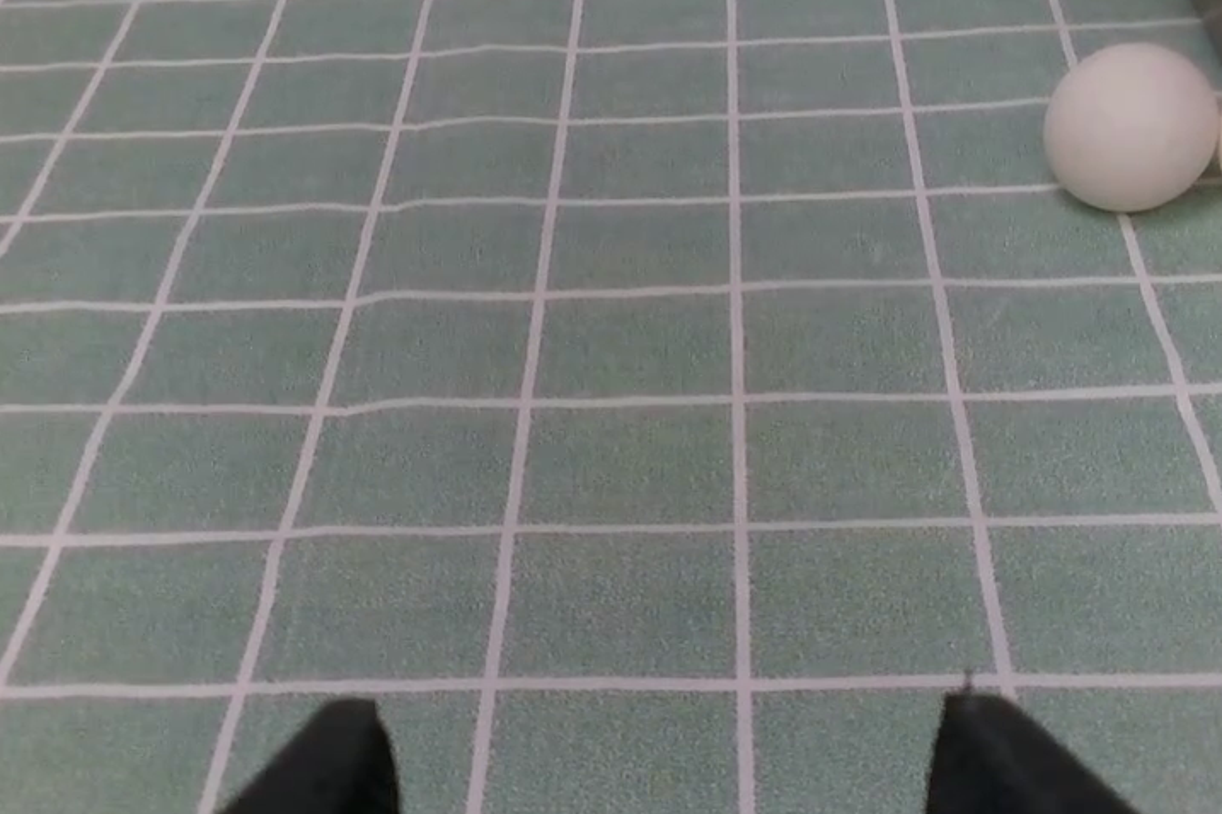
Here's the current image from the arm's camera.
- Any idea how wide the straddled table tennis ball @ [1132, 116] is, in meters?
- I'd say 0.040 m.
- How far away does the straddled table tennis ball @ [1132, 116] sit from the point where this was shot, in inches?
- 14.3 in.
